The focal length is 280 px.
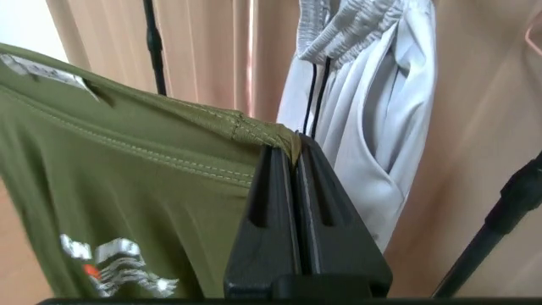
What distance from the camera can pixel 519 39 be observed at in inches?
13.85

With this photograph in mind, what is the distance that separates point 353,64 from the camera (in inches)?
10.51

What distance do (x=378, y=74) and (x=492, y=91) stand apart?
28.2 centimetres

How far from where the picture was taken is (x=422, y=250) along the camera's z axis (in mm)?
612

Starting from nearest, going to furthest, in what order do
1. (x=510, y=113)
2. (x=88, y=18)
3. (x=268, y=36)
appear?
(x=510, y=113) → (x=268, y=36) → (x=88, y=18)

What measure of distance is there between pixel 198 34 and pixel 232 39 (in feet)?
0.296

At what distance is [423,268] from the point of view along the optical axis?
0.633 m

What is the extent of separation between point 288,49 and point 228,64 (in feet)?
0.544

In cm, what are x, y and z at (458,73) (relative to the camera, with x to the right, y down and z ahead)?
(28.6, -11.9, 41.0)

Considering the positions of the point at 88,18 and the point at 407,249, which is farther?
the point at 88,18

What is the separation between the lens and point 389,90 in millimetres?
238

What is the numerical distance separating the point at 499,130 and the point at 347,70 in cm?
30.5

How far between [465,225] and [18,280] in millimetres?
1377

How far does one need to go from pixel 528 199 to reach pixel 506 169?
0.179 meters

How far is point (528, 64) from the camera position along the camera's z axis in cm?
35.9

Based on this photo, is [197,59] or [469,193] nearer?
[469,193]

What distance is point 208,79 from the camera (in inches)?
27.50

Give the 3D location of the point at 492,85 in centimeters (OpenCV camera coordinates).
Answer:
(32.3, -9.7, 39.1)

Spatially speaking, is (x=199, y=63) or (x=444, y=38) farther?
(x=199, y=63)

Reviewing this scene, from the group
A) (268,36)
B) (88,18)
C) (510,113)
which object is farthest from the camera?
(88,18)

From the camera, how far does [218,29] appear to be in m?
0.612

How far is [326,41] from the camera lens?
288mm

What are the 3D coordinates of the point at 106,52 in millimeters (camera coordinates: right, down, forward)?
(-549, -338, 928)
